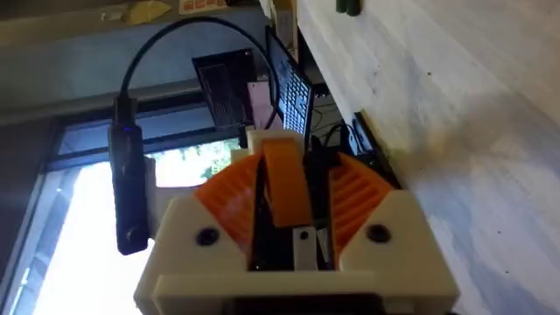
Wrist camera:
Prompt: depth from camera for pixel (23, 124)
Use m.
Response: Pixel (23, 124) sits about 3.51 metres away.

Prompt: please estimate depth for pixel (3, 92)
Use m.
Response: Maybe 3.33 metres.

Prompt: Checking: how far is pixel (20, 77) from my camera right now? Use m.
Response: The camera is 3.24 metres from pixel (20, 77).

